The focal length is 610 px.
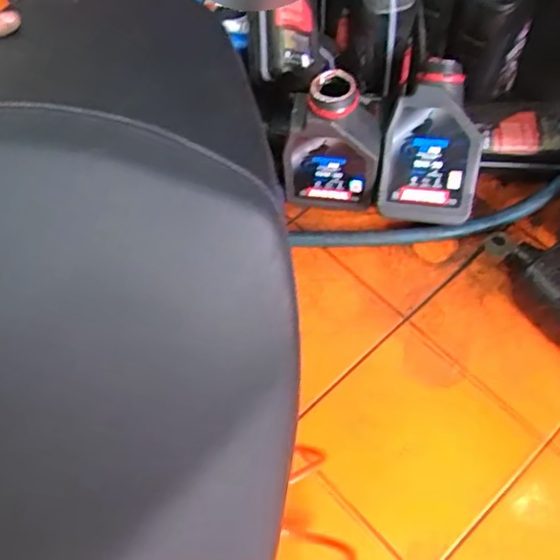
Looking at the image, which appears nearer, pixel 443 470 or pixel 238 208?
pixel 238 208

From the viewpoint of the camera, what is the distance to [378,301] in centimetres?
72.5

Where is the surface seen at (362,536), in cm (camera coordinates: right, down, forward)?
(8.2, 25.2, 59.5)

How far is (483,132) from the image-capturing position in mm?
742

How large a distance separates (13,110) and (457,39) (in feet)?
1.63

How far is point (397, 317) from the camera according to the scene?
2.339 ft

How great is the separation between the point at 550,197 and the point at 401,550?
0.43 m

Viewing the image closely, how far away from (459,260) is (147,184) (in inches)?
17.38

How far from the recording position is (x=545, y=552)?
583 millimetres

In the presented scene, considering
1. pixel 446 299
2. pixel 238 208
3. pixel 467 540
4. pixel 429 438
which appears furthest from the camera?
pixel 446 299

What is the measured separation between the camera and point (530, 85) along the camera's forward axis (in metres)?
0.81

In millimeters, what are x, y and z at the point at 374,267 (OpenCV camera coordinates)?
(116, -16, 747)

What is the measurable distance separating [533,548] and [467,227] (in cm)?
35.8

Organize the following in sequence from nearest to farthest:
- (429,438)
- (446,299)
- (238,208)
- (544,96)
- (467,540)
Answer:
1. (238,208)
2. (467,540)
3. (429,438)
4. (446,299)
5. (544,96)

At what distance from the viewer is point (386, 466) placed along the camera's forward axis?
64.6cm

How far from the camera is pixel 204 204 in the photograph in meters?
0.44

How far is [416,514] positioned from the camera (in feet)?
2.02

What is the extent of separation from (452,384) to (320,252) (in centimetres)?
22.8

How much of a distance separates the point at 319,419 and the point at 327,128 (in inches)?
12.64

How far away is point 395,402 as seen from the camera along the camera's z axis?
68.1cm

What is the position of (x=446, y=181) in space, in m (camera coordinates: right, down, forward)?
(0.192, -0.114, 0.702)

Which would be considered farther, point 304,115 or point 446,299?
point 446,299

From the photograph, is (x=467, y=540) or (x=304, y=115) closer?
(x=467, y=540)
